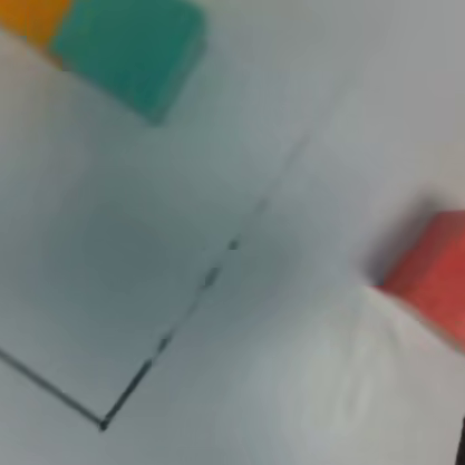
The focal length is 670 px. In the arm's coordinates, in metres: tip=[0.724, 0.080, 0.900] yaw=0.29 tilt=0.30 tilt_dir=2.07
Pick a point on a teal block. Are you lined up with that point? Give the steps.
Teal block: pixel (136, 47)
Going straight down, the gripper lands at: (206, 303)
Gap right in the image: about -0.025 m
Gap up in the image: about 0.095 m
Image right, in the arm's axes = (cos(yaw), sin(yaw)) = (cos(0.29), sin(0.29)) = (0.958, 0.286)
Image up, in the arm's axes = (-sin(yaw), cos(yaw)) = (-0.286, 0.958)
Move = gap right * image right + gap up * image up = -0.025 * (0.958, 0.286) + 0.095 * (-0.286, 0.958) = (-0.051, 0.084) m
Target = tip + move = (0.724, 0.080) + (-0.051, 0.084) = (0.673, 0.164) m
Distance to move = sqrt((-0.051)^2 + 0.084^2) = 0.098 m
Lined up (within 0.02 m)? 0.098 >= 0.02, so no
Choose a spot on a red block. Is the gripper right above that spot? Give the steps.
Red block: pixel (463, 275)
Going straight down, the gripper lands at: (206, 303)
Gap right in the image: about 0.088 m
Gap up in the image: about 0.015 m
Image right, in the arm's axes = (cos(yaw), sin(yaw)) = (cos(0.29), sin(0.29)) = (0.958, 0.286)
Image up, in the arm's axes = (-sin(yaw), cos(yaw)) = (-0.286, 0.958)
Move = gap right * image right + gap up * image up = 0.088 * (0.958, 0.286) + 0.015 * (-0.286, 0.958) = (0.080, 0.040) m
Target = tip + move = (0.724, 0.080) + (0.080, 0.040) = (0.804, 0.120) m
Distance to move = sqrt(0.080^2 + 0.040^2) = 0.089 m
Lined up (within 0.02 m)? 0.089 >= 0.02, so no
